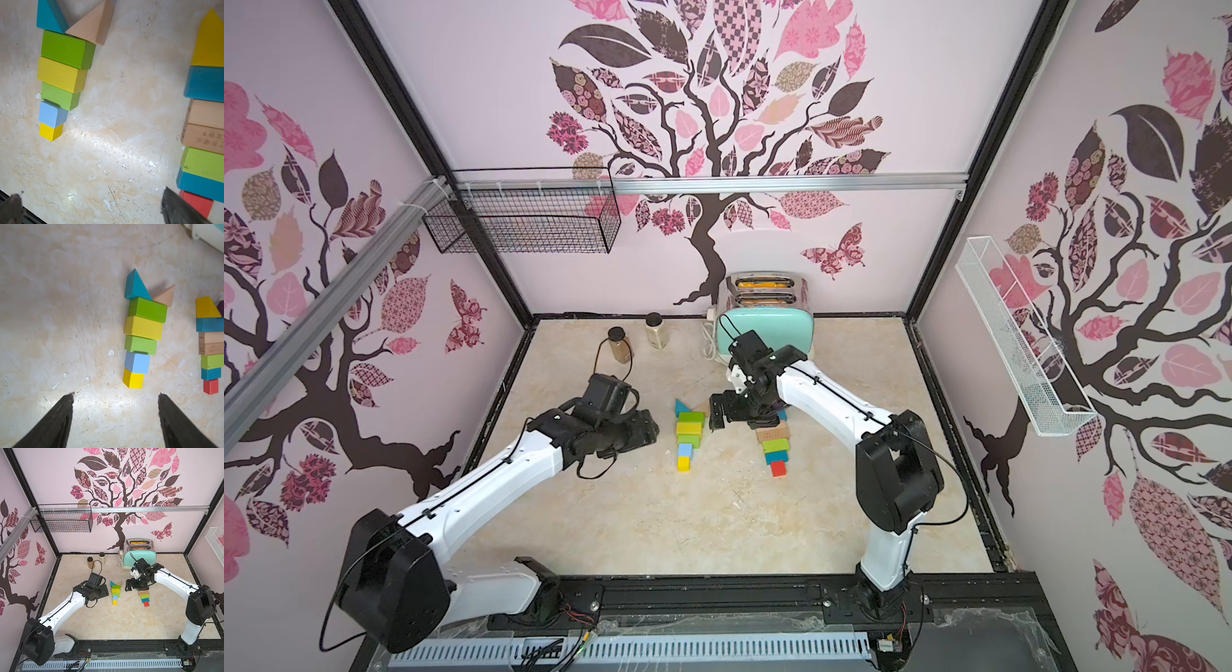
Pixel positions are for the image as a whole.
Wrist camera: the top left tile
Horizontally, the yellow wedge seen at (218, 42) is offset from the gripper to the right.
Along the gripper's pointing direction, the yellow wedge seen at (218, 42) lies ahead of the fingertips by 7.3 cm.
